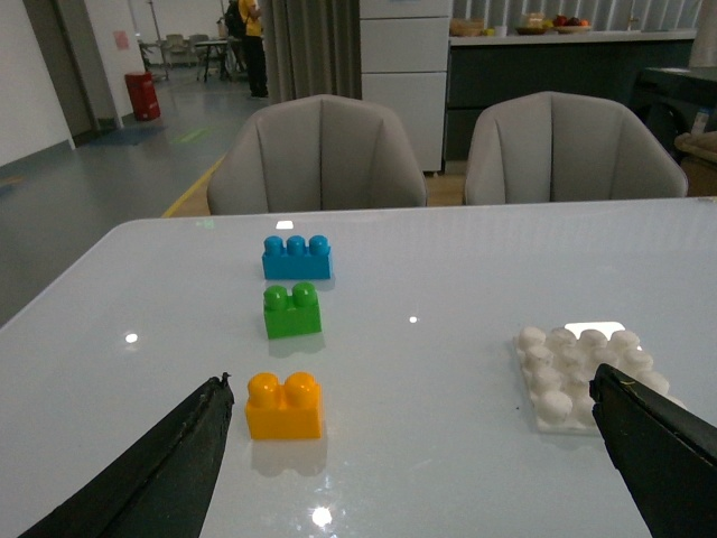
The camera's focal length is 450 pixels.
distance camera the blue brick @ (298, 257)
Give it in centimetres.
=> It's roughly 61.7 centimetres from the lens.
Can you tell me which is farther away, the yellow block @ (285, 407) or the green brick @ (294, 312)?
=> The green brick is the more distant one.
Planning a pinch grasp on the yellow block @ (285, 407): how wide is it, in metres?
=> Best guess: 0.065 metres.
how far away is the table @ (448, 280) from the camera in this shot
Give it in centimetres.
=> 63.3 centimetres, roughly.
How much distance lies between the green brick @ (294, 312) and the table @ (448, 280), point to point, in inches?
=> My estimate is 9.3 inches.
